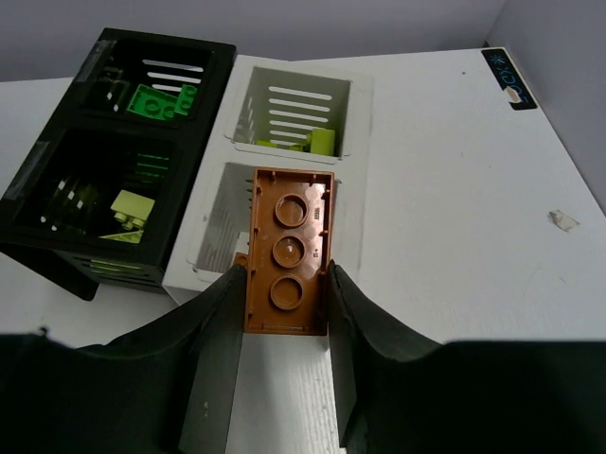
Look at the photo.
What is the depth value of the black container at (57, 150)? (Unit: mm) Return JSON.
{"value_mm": 238}
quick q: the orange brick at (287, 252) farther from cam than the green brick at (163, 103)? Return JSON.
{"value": false}
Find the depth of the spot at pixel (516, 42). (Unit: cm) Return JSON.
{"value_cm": 49}
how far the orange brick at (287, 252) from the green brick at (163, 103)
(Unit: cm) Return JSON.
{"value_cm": 25}
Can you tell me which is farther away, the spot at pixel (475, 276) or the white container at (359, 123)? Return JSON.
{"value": "spot at pixel (475, 276)"}
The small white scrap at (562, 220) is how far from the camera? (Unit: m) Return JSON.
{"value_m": 0.39}
